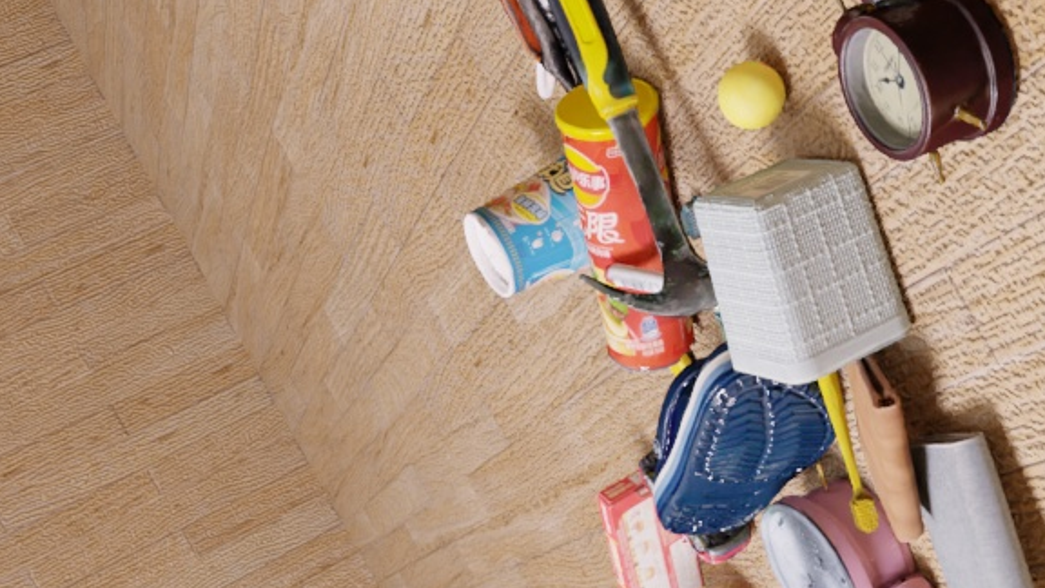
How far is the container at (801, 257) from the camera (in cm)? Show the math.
Edge pixels: (766, 167), (832, 373)
Physical span across the view ≈ 12.9 cm
Span in the image = sqrt((832 - 766)^2 + (373 - 167)^2) = 216 px
Focal length ≈ 1660 px
Depth = focal length * physical span / span in the image = 1660 * 12.9 / 216 = 99.1 cm
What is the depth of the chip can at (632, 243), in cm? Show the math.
Edge pixels: (584, 88), (627, 368)
Physical span across the view ≈ 20.4 cm
Span in the image = sqrt((627 - 584)^2 + (368 - 88)^2) = 283 px
Depth = focal length * physical span / span in the image = 1660 * 20.4 / 283 = 119.7 cm
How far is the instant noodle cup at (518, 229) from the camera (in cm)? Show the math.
Edge pixels: (467, 249), (579, 210)
Physical span across the view ≈ 9.1 cm
Span in the image = sqrt((579 - 467)^2 + (249 - 210)^2) = 119 px
Depth = focal length * physical span / span in the image = 1660 * 9.1 / 119 = 126.9 cm
